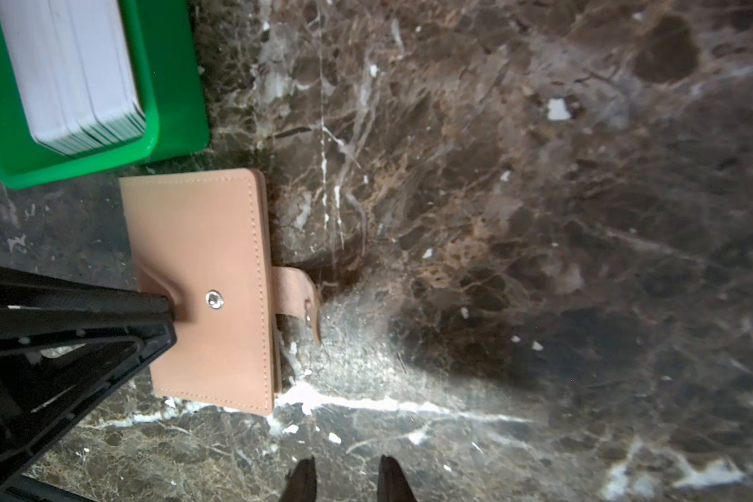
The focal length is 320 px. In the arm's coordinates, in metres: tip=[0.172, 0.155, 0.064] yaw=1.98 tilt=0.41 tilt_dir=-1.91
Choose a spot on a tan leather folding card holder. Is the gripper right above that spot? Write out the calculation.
Tan leather folding card holder: at (198, 217)
Going straight down, the gripper lands at: (382, 385)
Error right in the picture ≈ -0.084 m
Error up in the picture ≈ 0.071 m
Picture right, in the arm's axes = (cos(yaw), sin(yaw)) = (cos(1.98), sin(1.98)) = (-0.398, 0.917)
Picture up, in the arm's axes = (-sin(yaw), cos(yaw)) = (-0.917, -0.398)
Move = error right × picture right + error up × picture up = -0.084 × (-0.398, 0.917) + 0.071 × (-0.917, -0.398) = (-0.032, -0.105) m
Target = tip + move = (0.172, 0.155) + (-0.032, -0.105) = (0.140, 0.050) m
Distance to move = √((-0.032)² + (-0.105)²) = 0.110 m
Lined up (within 0.02 m)? 0.110 ≥ 0.02, so no
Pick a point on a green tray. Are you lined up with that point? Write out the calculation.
Green tray: at (25, 163)
Going straight down, the gripper lands at: (382, 385)
Error right in the picture ≈ -0.154 m
Error up in the picture ≈ 0.093 m
Picture right, in the arm's axes = (cos(yaw), sin(yaw)) = (cos(1.98), sin(1.98)) = (-0.398, 0.917)
Picture up, in the arm's axes = (-sin(yaw), cos(yaw)) = (-0.917, -0.398)
Move = error right × picture right + error up × picture up = -0.154 × (-0.398, 0.917) + 0.093 × (-0.917, -0.398) = (-0.024, -0.178) m
Target = tip + move = (0.172, 0.155) + (-0.024, -0.178) = (0.148, -0.023) m
Distance to move = √((-0.024)² + (-0.178)²) = 0.180 m
Lined up (within 0.02 m)? 0.180 ≥ 0.02, so no
